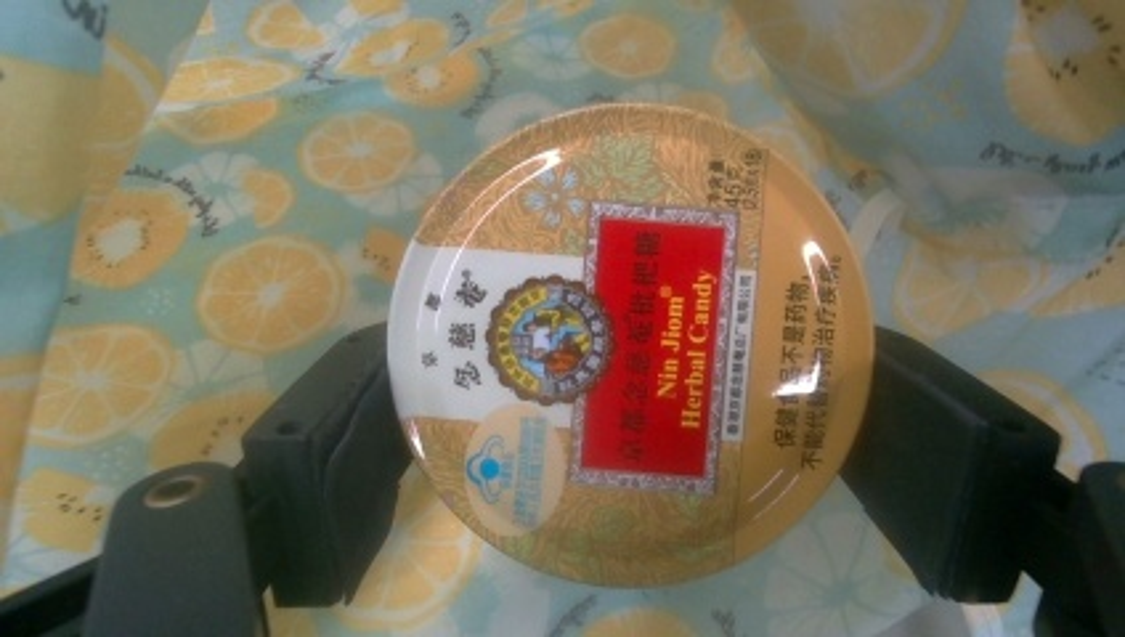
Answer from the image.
the round candy tin physical width: 6.4 centimetres.
